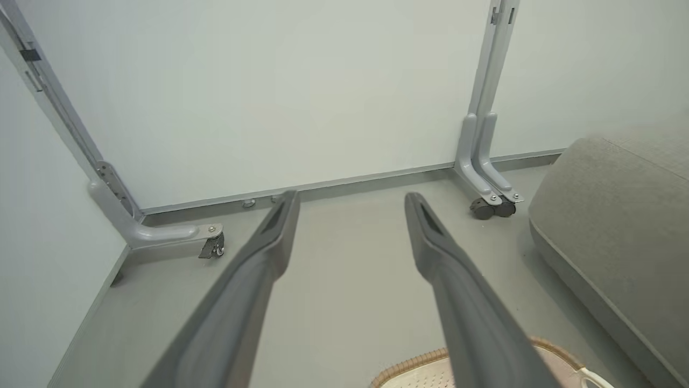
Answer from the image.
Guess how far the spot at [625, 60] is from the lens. 74.4 cm
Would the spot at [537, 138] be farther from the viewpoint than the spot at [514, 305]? Yes
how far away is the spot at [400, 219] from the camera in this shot 74.3 cm
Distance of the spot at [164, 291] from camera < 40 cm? No
